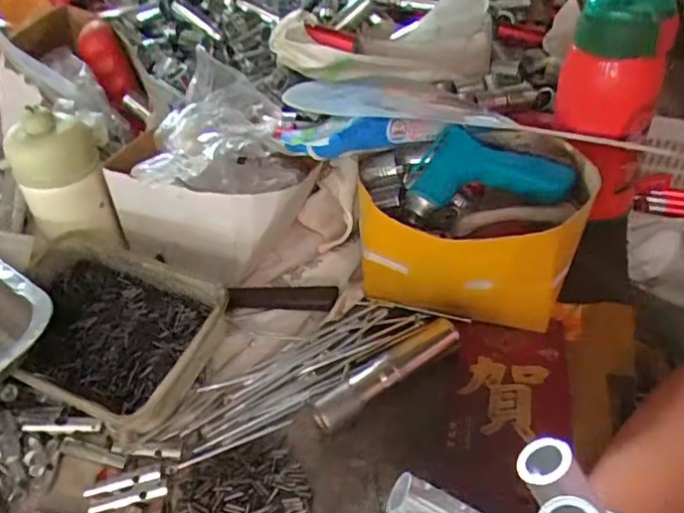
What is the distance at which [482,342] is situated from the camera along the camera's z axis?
1.482 feet

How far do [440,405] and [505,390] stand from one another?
49 millimetres

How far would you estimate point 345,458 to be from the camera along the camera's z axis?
39.0 cm

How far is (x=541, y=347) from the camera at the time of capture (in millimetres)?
445

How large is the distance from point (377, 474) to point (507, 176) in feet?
0.814

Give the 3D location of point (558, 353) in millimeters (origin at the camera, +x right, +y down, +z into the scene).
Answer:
(164, 74, 438)

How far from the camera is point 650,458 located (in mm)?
325

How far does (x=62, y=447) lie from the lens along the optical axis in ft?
1.318

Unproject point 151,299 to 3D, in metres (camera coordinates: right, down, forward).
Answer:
(-0.156, 0.036, 0.474)

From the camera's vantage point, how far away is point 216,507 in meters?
0.366

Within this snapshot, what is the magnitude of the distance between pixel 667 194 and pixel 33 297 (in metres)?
1.289

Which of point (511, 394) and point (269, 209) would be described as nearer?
point (511, 394)

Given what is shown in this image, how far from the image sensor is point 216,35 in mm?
713

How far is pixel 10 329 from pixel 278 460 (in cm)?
22.2

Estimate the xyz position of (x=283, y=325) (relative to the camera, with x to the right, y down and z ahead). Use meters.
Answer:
(-0.048, 0.057, 0.479)

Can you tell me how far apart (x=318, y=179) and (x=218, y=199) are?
10.6 centimetres

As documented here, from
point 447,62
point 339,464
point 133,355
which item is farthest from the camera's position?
point 447,62

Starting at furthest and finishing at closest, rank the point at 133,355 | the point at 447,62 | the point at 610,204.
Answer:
the point at 447,62 → the point at 610,204 → the point at 133,355

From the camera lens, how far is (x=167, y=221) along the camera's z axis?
0.491m

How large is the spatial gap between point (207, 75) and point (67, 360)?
28.4 centimetres

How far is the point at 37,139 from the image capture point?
461 millimetres

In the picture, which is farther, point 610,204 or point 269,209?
point 610,204

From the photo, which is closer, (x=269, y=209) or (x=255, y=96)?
(x=269, y=209)
